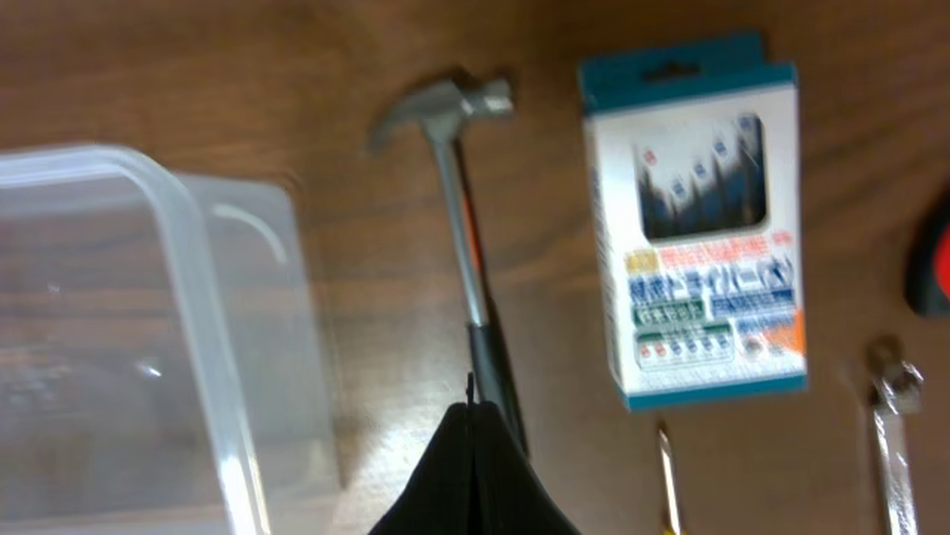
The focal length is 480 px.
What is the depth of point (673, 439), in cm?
22.9
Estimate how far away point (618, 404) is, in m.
0.227
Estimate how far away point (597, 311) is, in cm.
22.0
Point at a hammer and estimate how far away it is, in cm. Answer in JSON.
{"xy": [443, 104], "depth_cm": 19.4}
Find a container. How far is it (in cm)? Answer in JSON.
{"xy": [166, 430], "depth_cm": 24.1}
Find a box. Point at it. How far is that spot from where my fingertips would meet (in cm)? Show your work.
Where the fingertips would meet: at (469, 442), depth: about 9.5 cm
Box: at (690, 106), depth: about 18.2 cm
Forward = object depth - fingertip depth = 18.2 - 9.5 = 8.7 cm
Right of the fingertips: about 8.4 cm
Down from the fingertips: about -9.5 cm
Total distance = sqrt(forward^2 + right^2 + down^2) = sqrt(8.7^2 + 8.4^2 + (-9.5)^2) = 15.4 cm
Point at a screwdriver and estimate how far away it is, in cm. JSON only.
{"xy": [671, 485], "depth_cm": 23.1}
